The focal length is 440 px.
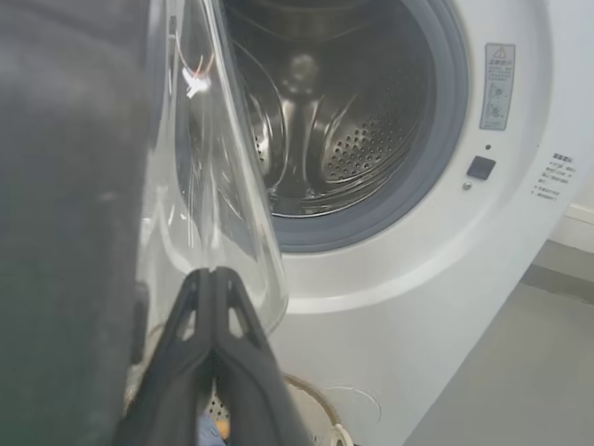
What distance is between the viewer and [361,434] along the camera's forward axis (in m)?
0.654

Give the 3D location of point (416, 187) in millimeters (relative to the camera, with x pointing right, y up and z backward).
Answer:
(126, 37, -493)

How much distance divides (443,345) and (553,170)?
0.776 feet

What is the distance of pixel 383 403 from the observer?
0.623 metres

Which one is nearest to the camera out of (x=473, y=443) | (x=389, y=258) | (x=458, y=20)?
(x=458, y=20)

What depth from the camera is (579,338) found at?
120.5 centimetres

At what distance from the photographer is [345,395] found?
61.8 cm

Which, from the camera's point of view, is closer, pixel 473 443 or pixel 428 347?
pixel 428 347

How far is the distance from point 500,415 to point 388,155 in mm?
612

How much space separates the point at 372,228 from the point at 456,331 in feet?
0.538

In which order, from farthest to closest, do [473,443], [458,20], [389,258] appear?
[473,443] > [389,258] > [458,20]

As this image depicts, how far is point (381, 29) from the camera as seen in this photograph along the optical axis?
0.447 meters

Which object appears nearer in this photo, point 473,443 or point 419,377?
point 419,377

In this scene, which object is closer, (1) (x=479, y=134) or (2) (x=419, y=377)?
(1) (x=479, y=134)

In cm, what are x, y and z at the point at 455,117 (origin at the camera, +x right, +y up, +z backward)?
(15.4, 10.4, -45.8)

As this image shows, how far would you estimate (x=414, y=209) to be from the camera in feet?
1.668

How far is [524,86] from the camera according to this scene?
441 millimetres

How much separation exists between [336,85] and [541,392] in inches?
31.68

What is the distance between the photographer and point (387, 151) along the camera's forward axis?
50.0 cm

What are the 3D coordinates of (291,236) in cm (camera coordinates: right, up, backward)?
(-0.7, -1.7, -52.5)

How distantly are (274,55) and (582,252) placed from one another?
147.5cm

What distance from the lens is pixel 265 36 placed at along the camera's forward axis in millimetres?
467

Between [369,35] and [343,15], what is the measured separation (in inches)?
1.32
